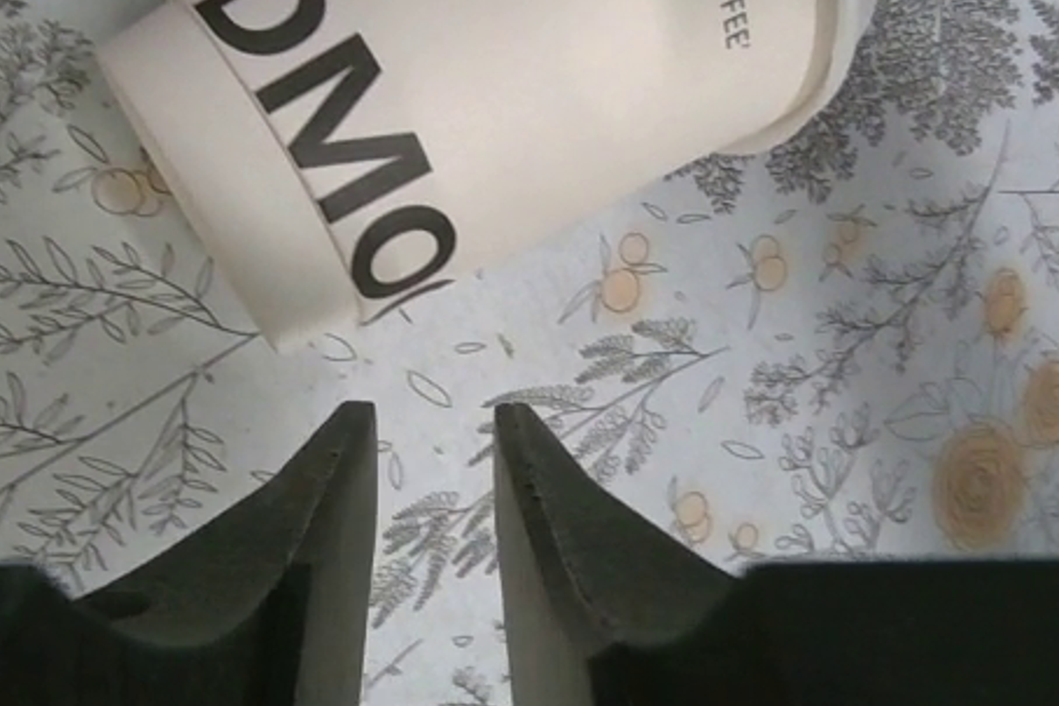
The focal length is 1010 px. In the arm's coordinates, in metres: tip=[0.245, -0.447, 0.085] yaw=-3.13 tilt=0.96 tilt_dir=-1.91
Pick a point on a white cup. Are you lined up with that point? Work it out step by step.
White cup: at (553, 10)
Going straight down, the gripper lands at: (294, 374)
Gap right in the picture: about 0.017 m
Gap up in the picture: about 0.060 m
Picture right, in the arm's axes = (cos(yaw), sin(yaw)) = (cos(-3.13), sin(-3.13)) = (-1.000, -0.012)
Picture up, in the arm's axes = (-sin(yaw), cos(yaw)) = (0.012, -1.000)
Move = gap right * picture right + gap up * picture up = 0.017 * (-1.000, -0.012) + 0.060 * (0.012, -1.000) = (-0.016, -0.060) m
New position = tip + move = (0.245, -0.447) + (-0.016, -0.060) = (0.229, -0.507) m
Distance to move = sqrt((-0.016)^2 + (-0.060)^2) = 0.062 m
Lined up (within 0.02 m)? 0.062 >= 0.02, so no
